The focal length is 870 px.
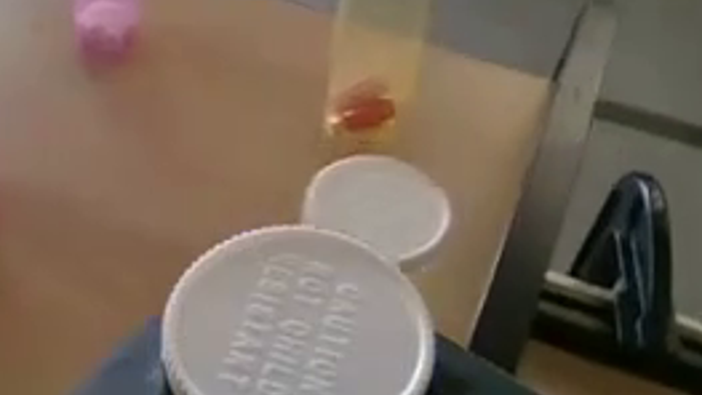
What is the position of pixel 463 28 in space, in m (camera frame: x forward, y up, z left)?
(2.058, 0.389, -0.246)

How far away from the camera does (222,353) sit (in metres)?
0.080

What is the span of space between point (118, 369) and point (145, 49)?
215mm

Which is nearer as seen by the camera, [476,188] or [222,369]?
[222,369]

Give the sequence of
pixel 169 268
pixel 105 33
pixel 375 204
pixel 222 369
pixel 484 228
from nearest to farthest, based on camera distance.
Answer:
pixel 222 369 → pixel 375 204 → pixel 169 268 → pixel 484 228 → pixel 105 33

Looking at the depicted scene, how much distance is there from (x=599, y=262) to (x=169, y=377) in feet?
1.254

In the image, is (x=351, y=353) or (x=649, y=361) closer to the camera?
(x=351, y=353)

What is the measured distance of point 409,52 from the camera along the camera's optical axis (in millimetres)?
243

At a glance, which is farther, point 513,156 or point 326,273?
point 513,156

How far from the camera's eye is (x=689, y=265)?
5.412 feet

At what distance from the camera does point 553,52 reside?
2047 mm

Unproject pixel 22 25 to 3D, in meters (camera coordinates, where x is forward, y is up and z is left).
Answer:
(0.284, 0.059, 0.113)

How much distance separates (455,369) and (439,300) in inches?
5.49

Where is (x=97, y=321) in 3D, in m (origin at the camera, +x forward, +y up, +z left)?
(0.207, -0.031, 0.063)

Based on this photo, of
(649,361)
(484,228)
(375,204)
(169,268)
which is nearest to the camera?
(375,204)

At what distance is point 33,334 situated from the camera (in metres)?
0.201

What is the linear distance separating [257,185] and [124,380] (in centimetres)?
16.8

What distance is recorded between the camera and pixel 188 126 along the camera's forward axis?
10.24 inches

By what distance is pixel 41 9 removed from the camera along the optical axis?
291mm

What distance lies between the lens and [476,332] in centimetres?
18.1

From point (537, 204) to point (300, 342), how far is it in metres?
0.136

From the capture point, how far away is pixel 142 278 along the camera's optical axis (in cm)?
21.9
